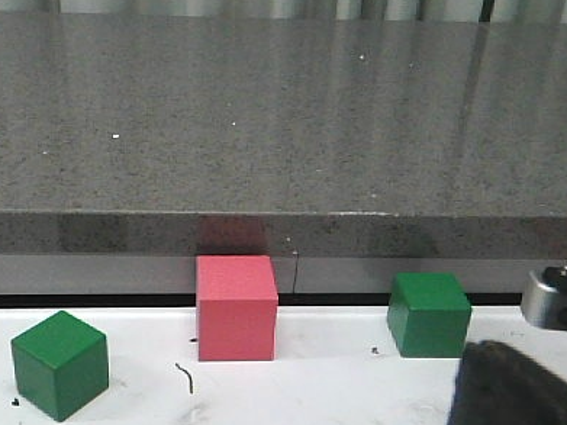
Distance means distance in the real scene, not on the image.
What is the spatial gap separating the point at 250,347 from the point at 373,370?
0.10 metres

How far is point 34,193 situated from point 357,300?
293 mm

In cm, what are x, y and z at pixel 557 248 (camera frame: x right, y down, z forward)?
(22.7, 3.0, 62.4)

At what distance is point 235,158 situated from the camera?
2.150 ft

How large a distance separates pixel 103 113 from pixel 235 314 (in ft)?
1.01

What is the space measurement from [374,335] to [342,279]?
0.180 feet

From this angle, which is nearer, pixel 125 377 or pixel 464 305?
pixel 125 377

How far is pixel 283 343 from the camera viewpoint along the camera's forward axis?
579mm

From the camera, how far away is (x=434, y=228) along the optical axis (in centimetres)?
59.8

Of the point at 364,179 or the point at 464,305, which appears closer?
the point at 464,305

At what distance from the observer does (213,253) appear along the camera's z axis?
58.8 cm

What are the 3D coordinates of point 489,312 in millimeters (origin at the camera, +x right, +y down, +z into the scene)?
(176, 86, 638)

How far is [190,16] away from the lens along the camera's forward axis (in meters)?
1.11

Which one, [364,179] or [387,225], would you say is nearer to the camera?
[387,225]

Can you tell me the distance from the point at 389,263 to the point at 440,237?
4.7 centimetres

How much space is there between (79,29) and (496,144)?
0.60 metres

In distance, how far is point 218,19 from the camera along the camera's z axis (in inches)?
43.15

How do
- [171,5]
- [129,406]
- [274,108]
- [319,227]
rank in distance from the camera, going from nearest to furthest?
[129,406], [319,227], [274,108], [171,5]

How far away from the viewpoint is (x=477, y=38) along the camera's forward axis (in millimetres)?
1078

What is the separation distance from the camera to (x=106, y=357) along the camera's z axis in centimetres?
50.2

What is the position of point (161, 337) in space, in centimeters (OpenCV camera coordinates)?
(-9.9, 10.2, 57.1)

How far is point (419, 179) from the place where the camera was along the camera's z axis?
0.65 metres

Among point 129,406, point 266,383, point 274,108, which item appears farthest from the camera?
point 274,108
